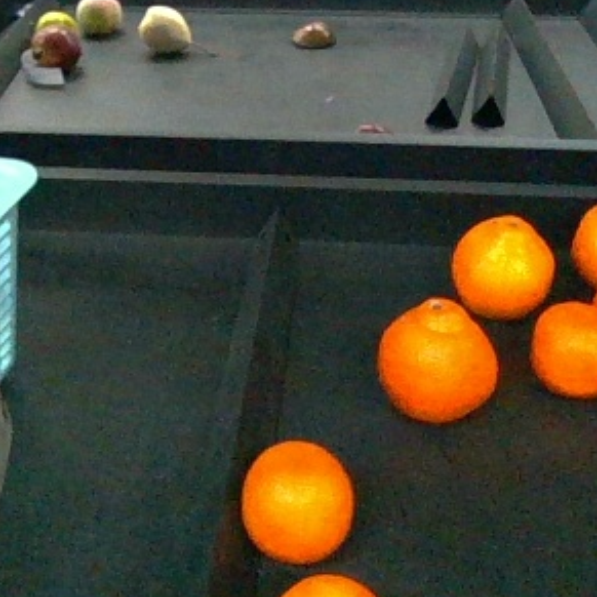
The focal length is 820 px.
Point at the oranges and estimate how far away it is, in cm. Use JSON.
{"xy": [587, 310], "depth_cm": 69.0}
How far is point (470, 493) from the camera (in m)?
0.613
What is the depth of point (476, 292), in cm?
76.2
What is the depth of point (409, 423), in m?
0.675
